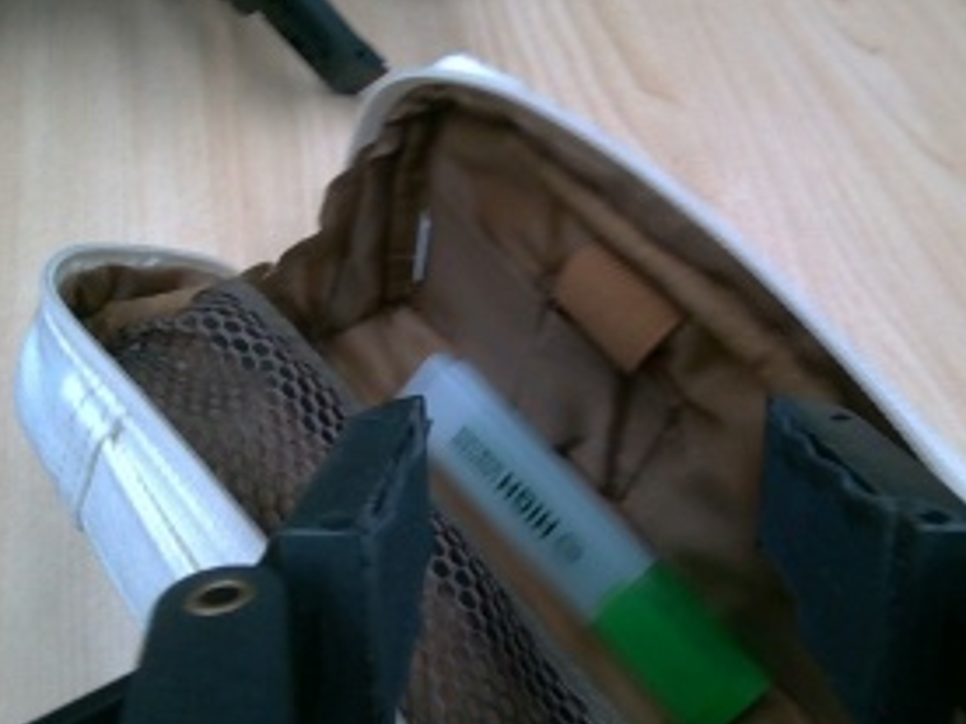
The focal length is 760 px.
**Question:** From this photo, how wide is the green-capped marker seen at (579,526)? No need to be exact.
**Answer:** ~2 cm.

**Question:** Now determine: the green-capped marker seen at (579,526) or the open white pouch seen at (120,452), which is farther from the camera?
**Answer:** The green-capped marker.

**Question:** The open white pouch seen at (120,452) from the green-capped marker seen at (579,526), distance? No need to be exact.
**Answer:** ~11 cm.

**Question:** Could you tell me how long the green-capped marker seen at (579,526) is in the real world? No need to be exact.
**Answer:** ~12 cm.

